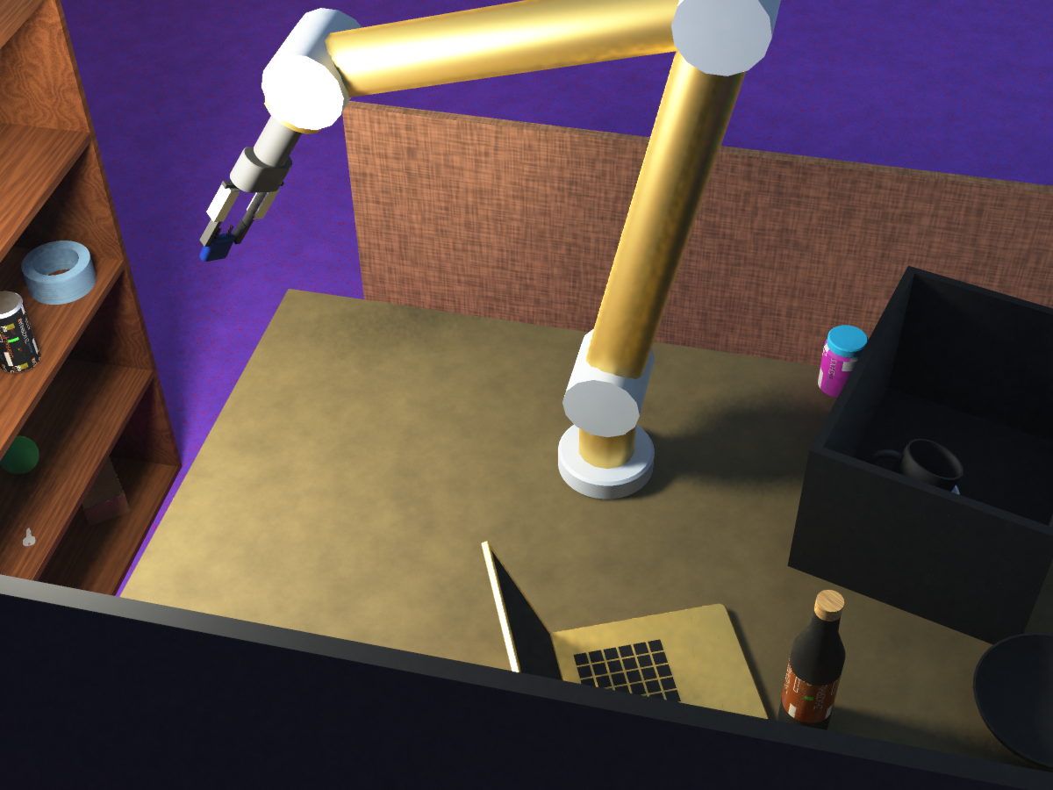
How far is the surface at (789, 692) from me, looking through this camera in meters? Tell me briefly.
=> 1.62 metres or so.
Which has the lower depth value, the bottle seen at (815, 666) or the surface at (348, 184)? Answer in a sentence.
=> The bottle seen at (815, 666) is the nearer one.
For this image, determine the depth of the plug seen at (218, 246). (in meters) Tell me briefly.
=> Roughly 1.87 metres.
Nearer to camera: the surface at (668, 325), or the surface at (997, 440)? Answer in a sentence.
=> The surface at (997, 440) is closer.
